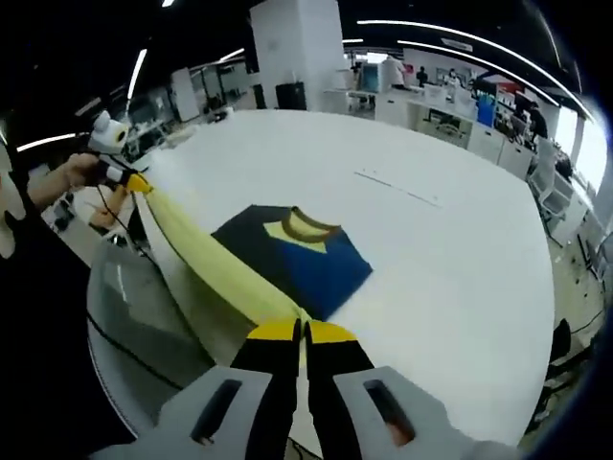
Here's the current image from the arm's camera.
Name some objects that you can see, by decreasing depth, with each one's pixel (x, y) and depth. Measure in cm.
- white cabinet: [333, 102], 276.4 cm
- white cabinet: [391, 110], 186.6 cm
- white office chair: [435, 95], 145.4 cm

